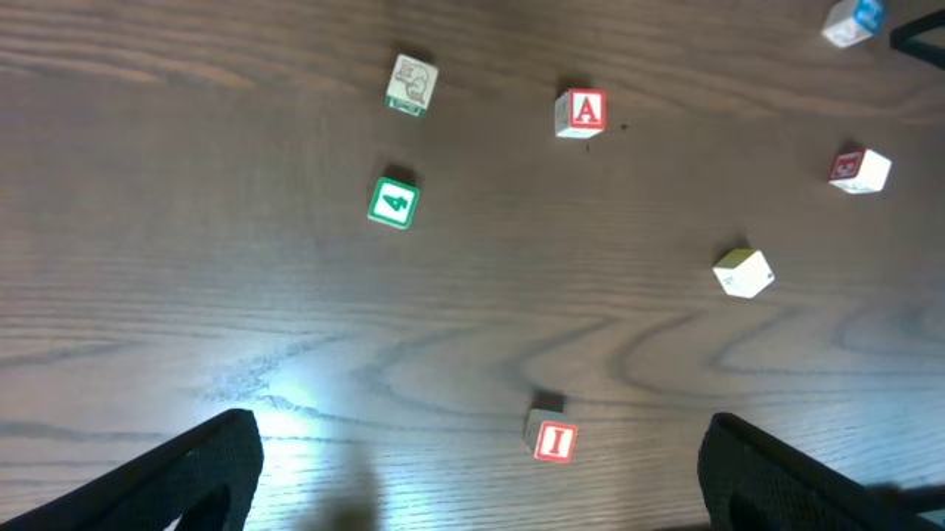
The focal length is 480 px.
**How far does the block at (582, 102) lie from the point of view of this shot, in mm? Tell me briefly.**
364 mm, roughly.

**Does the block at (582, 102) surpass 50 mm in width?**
no

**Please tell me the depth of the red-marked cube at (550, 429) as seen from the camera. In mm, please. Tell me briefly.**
About 373 mm.

